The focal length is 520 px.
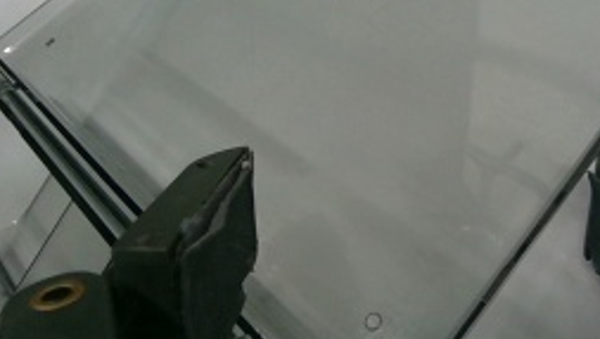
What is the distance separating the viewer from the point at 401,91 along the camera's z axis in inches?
5.50

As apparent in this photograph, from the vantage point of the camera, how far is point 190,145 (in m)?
0.181

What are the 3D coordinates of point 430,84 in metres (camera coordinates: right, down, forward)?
(0.035, -0.023, 0.135)

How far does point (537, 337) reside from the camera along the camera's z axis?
104 millimetres

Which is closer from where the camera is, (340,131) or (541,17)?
(541,17)

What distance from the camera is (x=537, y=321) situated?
0.344 ft

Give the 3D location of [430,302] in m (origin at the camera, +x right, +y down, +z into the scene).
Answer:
(0.031, 0.031, 0.120)

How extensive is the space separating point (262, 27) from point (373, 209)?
0.080m

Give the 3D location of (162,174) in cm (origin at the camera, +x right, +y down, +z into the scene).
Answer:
(-4.6, 0.1, 18.4)

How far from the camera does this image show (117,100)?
0.701 feet

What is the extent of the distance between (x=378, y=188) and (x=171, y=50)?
0.108m

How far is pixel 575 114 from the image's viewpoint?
11.1cm

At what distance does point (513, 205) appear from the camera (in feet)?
0.374

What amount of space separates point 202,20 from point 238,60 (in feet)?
0.097

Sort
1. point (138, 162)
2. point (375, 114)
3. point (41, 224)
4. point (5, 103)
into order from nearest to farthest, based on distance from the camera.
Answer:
point (375, 114)
point (5, 103)
point (138, 162)
point (41, 224)

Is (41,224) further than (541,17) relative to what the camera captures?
Yes

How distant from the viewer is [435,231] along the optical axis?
4.85 inches

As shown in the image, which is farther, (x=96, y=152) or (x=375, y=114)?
(x=96, y=152)

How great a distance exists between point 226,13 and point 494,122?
0.111m

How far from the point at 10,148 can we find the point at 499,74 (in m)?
0.215

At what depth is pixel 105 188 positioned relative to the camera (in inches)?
4.52

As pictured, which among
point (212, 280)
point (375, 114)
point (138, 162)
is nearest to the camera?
point (212, 280)
